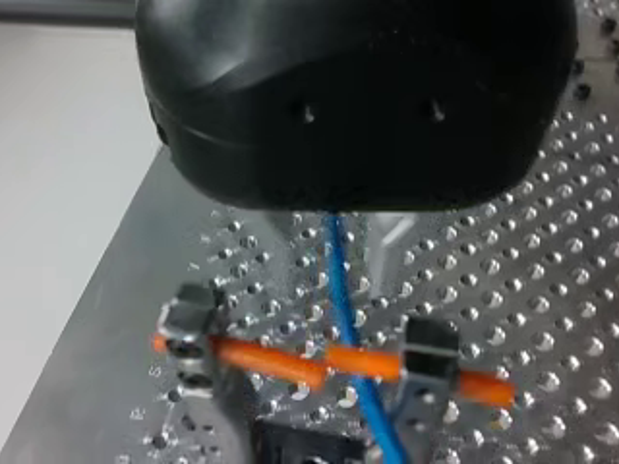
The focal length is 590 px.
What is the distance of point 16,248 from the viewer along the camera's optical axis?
1.27m

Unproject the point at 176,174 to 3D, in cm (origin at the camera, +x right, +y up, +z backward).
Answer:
(-7.7, 3.3, -33.9)

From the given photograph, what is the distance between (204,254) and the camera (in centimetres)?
29.6

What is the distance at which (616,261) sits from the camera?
28.7cm

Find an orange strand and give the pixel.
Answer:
[279, 358]

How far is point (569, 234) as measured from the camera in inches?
11.79

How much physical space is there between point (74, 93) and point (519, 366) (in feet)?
5.45

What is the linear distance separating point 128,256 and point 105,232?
3.509ft

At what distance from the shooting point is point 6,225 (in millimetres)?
1320

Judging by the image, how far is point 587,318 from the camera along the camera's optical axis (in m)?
0.27

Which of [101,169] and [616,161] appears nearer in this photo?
[616,161]

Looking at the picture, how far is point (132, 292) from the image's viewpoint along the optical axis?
280 mm

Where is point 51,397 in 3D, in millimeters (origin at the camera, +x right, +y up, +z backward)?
(-109, -70, -243)

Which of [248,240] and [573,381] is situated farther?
[248,240]

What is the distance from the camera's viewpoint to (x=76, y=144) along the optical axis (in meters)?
1.51

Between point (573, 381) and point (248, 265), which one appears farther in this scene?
point (248, 265)

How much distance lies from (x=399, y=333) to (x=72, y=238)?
117.8 centimetres

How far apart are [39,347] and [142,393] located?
0.98 meters
